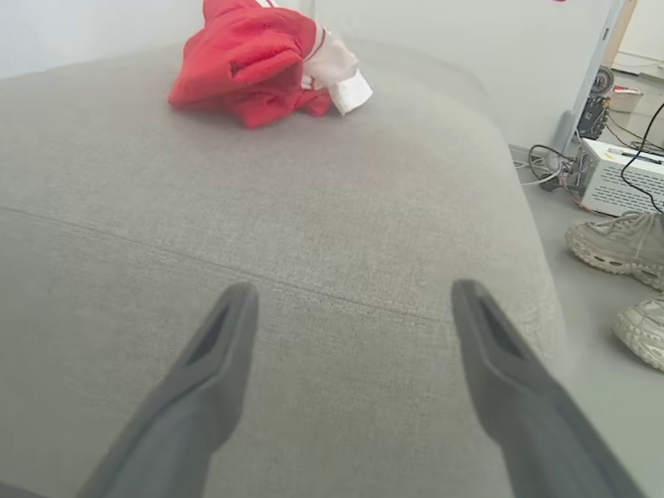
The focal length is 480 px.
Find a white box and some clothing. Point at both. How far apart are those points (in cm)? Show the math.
White box: pixel (594, 180), depth ≈ 138.7 cm
Clothing: pixel (267, 66), depth ≈ 33.3 cm
Gap across the image ≈ 73.3 cm
Depth gap = 138.7 − 33.3 = 105.4 cm
Total distance = √(gap across the image² + depth gap²) = √(73.3² + 105.4²) = 128.4 cm
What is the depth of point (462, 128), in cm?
52.7
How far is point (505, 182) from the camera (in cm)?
43.2
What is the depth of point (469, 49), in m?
1.555
